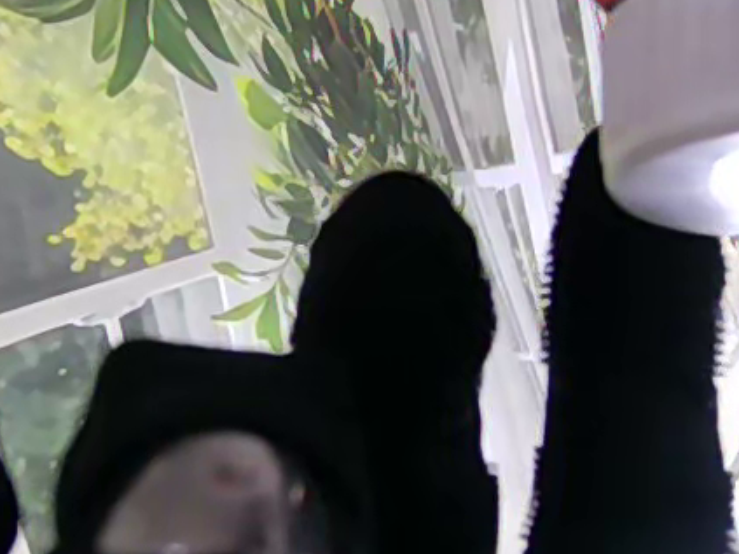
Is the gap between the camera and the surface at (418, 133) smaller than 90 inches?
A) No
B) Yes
B)

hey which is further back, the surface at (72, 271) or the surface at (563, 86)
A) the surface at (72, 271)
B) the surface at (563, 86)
B)

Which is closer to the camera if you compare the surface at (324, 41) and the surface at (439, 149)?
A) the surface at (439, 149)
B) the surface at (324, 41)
B)

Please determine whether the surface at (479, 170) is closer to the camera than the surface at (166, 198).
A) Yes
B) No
B)

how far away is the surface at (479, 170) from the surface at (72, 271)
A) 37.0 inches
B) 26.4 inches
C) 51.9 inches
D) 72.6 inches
B)

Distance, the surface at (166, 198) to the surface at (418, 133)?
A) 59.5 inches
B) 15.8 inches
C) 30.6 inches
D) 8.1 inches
B)

